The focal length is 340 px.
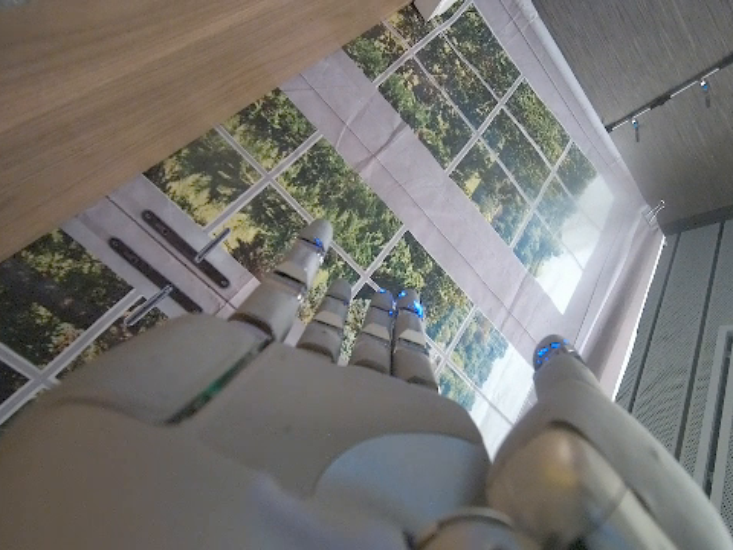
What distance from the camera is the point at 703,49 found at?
4.443 feet

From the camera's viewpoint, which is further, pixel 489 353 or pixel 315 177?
pixel 489 353

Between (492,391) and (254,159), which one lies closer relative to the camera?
(254,159)

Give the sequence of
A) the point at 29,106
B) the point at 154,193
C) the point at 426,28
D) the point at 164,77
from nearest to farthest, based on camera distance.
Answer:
the point at 29,106, the point at 164,77, the point at 154,193, the point at 426,28

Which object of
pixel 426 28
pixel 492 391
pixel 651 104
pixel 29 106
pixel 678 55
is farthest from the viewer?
pixel 651 104

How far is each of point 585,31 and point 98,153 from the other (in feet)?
6.892

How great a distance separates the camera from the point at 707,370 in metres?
1.323

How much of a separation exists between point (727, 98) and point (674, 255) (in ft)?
2.685

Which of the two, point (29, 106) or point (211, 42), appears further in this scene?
point (211, 42)

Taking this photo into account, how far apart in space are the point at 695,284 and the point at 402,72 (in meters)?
2.005

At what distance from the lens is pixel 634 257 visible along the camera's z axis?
864 millimetres

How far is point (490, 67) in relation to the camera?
2.551 feet

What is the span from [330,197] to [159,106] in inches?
9.46

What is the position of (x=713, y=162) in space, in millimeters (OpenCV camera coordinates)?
(1844, -554, 1598)

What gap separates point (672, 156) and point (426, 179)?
196.0 cm

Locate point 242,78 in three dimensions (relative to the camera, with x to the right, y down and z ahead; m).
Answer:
(-0.156, -0.234, 0.476)

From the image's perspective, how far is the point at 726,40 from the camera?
1.287 meters

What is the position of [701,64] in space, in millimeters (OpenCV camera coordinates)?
(1525, -886, 1390)

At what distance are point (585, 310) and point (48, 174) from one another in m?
0.922

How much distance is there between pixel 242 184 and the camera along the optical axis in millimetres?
523

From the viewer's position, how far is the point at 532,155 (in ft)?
2.562

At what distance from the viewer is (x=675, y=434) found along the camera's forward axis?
1272 mm

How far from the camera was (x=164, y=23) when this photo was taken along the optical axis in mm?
316
